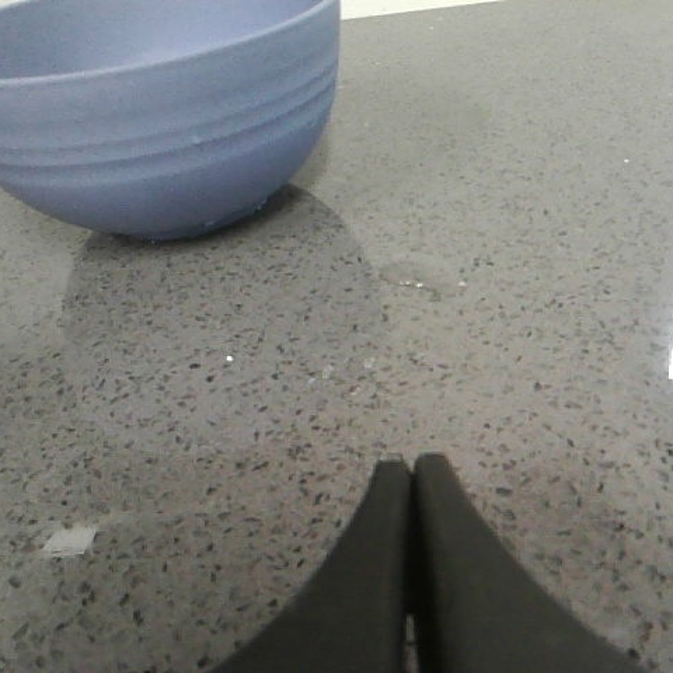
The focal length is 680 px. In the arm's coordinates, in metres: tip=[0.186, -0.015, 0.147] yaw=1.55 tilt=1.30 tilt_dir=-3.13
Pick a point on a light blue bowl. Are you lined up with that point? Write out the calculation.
Light blue bowl: pixel (135, 118)
Spot straight below the gripper: (439, 607)
Offset right in the image ≈ -0.076 m
Offset up in the image ≈ 0.120 m
Image right, in the arm's axes = (cos(yaw), sin(yaw)) = (cos(1.55), sin(1.55)) = (0.021, 1.000)
Image up, in the arm's axes = (-sin(yaw), cos(yaw)) = (-1.000, 0.021)
Move = offset right × image right + offset up × image up = -0.076 × (0.021, 1.000) + 0.120 × (-1.000, 0.021) = (-0.122, -0.073) m
New position = tip + move = (0.186, -0.015) + (-0.122, -0.073) = (0.064, -0.088) m
Length of the move = √((-0.122)² + (-0.073)²) = 0.142 m
Lined up (within 0.02 m)? 0.142 ≥ 0.02, so no
